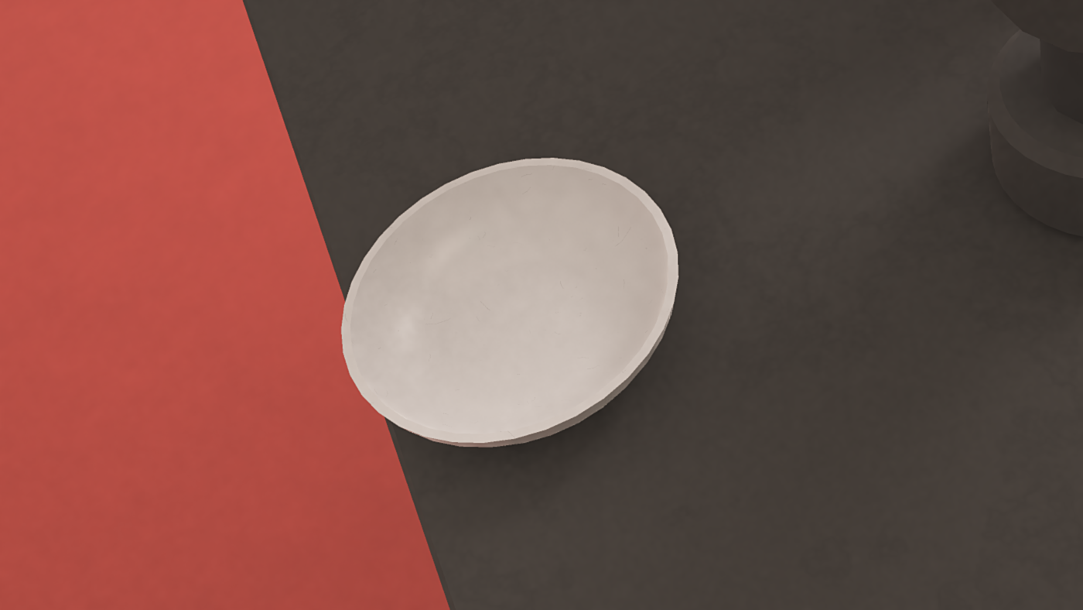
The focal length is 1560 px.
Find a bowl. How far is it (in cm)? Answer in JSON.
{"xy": [510, 303], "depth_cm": 51.2}
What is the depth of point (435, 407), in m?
0.49
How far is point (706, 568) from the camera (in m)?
0.44
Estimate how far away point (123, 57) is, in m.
1.93
